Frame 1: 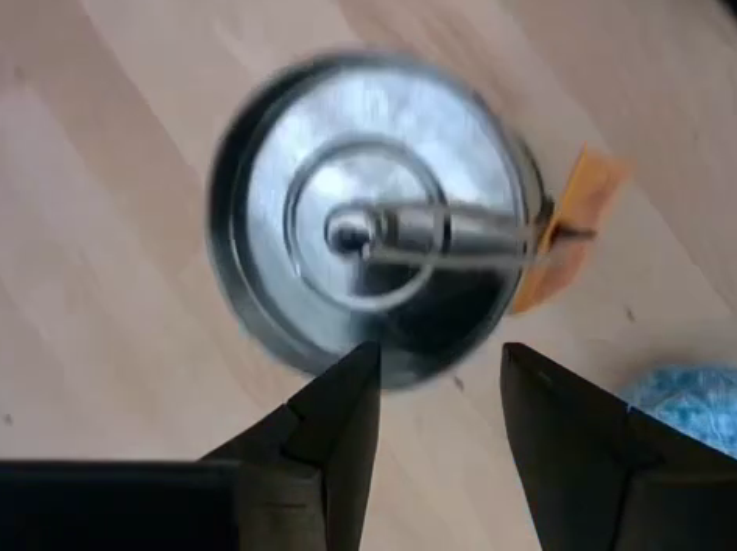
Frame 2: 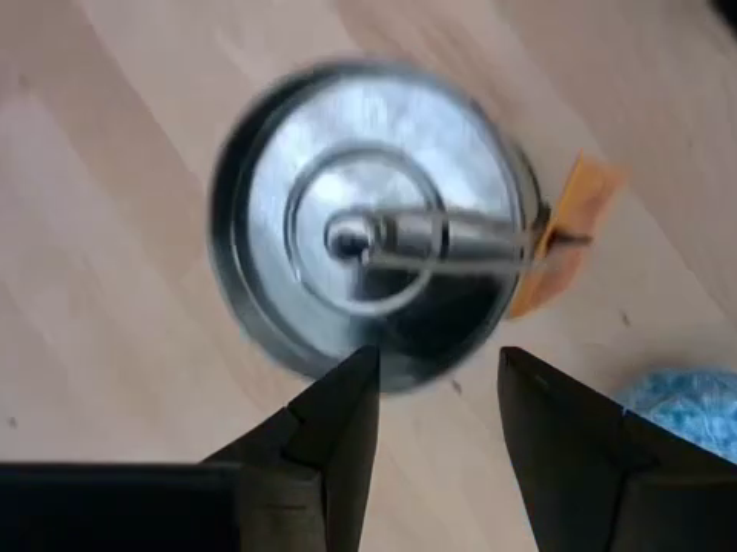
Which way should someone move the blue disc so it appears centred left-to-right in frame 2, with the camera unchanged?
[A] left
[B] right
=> A
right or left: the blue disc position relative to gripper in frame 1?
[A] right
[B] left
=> A
